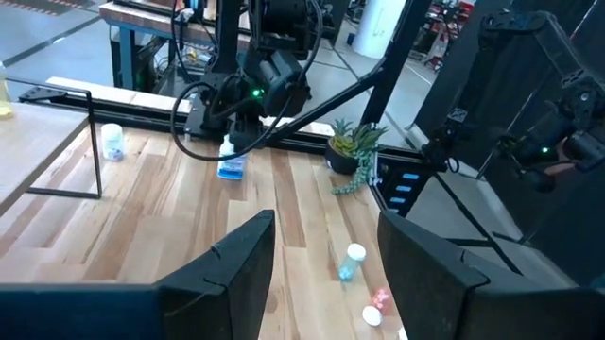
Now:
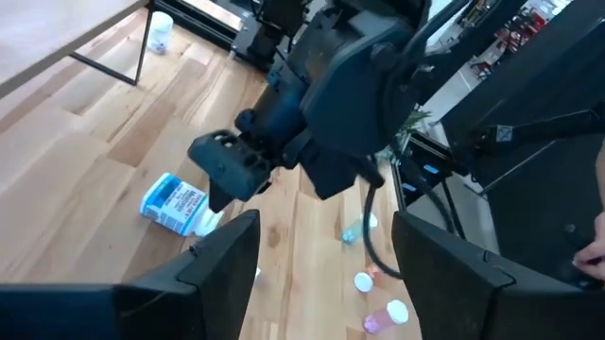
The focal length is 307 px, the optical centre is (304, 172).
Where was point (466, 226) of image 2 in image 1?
[475, 212]
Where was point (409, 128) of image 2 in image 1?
[374, 147]
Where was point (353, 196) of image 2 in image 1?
[339, 230]
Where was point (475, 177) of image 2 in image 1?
[466, 162]
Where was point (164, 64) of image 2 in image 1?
[124, 169]
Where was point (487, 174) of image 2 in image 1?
[473, 159]
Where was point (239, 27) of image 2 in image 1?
[188, 110]
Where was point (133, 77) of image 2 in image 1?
[96, 192]
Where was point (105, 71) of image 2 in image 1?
[67, 195]
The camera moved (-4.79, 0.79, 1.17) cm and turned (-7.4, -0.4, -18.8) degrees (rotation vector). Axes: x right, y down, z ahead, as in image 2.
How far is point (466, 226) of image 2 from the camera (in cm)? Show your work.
In image 1: (475, 212)
Lens distortion: small
Corrected for the turn = (475, 212) rotated by (7.4, 0.4, 18.8) degrees = (459, 225)
Parallax in x = 459 - 466 = -7 px, too small to triangulate
Estimated depth: about 240.8 cm
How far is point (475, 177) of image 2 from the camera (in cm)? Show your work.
In image 1: (466, 162)
Lens distortion: small
Corrected for the turn = (466, 162) rotated by (7.4, 0.4, 18.8) degrees = (470, 176)
Parallax in x = 470 - 475 = -5 px, too small to triangulate
Estimated depth: about 307.5 cm
